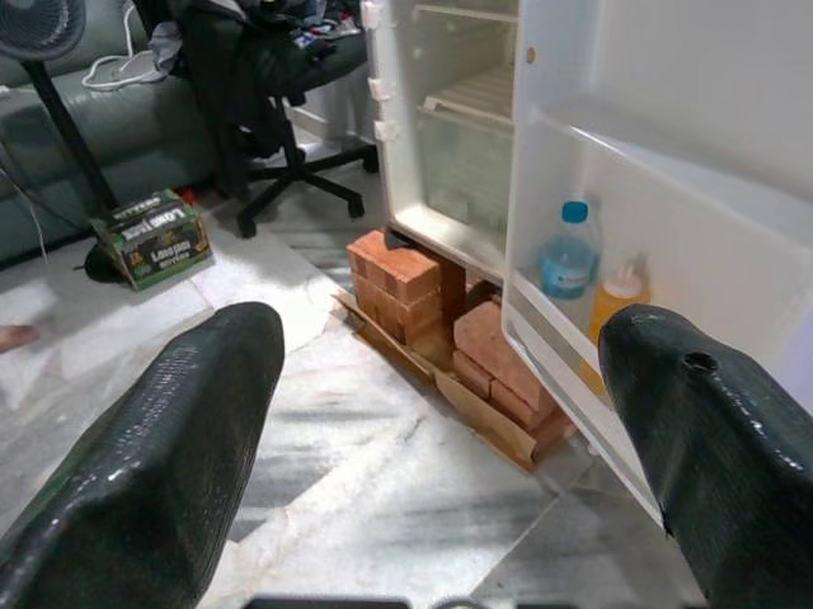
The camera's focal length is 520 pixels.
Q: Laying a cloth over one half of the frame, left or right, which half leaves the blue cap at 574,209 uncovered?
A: Left.
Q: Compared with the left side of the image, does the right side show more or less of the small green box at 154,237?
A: Less.
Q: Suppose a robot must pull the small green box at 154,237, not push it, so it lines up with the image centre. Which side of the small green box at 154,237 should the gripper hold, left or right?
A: Right.
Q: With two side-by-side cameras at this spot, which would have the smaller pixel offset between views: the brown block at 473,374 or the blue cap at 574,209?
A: The brown block.
